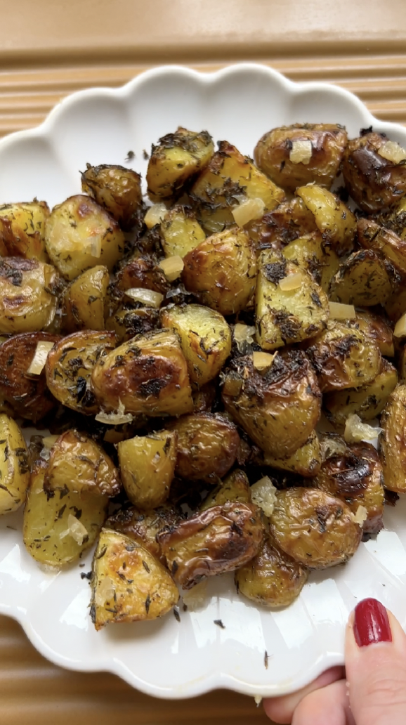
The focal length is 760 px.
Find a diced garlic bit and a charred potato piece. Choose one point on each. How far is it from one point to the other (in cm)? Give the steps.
Diced garlic bit: at (264, 494), depth ≈ 29.6 cm
Charred potato piece: at (212, 542), depth ≈ 27.5 cm
Difference across the image ≈ 2.4 cm
Depth difference = 29.6 − 27.5 = 2.1 cm
Straight-line distance = √(difference across the image² + depth difference²) = √(2.4² + 2.1²) = 3.2 cm
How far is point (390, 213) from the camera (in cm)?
32.9
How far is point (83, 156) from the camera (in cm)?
35.1
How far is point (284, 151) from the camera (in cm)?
32.5
